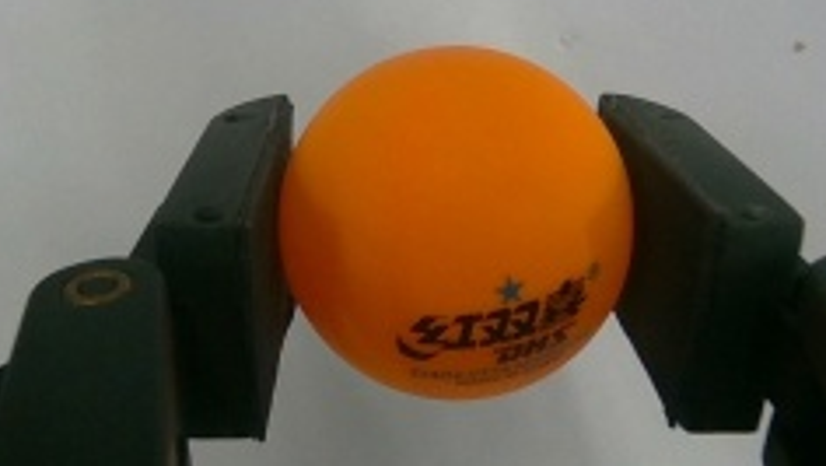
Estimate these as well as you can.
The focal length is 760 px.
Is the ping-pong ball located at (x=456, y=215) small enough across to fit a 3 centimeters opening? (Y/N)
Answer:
N
